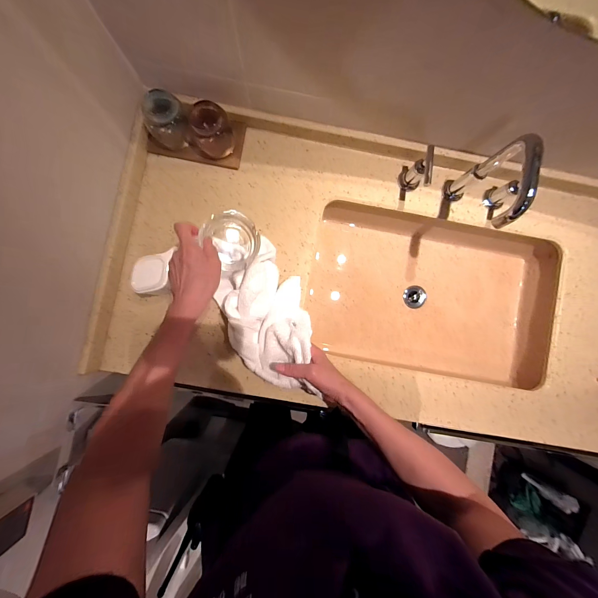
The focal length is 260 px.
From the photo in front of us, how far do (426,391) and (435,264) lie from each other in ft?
1.114

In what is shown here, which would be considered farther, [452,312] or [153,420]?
[452,312]

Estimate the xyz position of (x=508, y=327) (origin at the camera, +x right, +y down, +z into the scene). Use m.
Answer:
(0.565, 0.076, 0.714)

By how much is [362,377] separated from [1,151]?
0.686 m

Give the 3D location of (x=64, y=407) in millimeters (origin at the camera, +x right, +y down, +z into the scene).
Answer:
(-446, 206, 501)

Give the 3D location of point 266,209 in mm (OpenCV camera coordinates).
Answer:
(-72, -199, 588)

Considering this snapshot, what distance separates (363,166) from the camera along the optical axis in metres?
0.604

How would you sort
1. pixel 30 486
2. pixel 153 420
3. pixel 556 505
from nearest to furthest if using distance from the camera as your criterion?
pixel 153 420 < pixel 30 486 < pixel 556 505

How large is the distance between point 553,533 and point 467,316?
135.6 centimetres

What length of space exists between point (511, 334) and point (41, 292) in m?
1.044

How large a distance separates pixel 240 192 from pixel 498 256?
70.0 cm

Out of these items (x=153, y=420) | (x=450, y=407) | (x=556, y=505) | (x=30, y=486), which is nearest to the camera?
(x=153, y=420)

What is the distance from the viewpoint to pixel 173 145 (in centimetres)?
57.0

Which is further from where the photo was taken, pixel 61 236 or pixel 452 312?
pixel 452 312

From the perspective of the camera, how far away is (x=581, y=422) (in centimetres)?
59.2

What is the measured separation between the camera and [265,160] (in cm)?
60.0

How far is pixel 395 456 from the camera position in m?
0.401

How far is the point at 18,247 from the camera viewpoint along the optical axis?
39.9 centimetres

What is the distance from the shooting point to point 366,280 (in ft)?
2.303

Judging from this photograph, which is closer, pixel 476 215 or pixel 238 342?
pixel 238 342

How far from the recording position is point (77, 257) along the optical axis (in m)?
0.488

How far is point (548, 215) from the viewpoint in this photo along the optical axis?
2.050 feet

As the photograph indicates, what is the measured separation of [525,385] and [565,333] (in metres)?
0.153
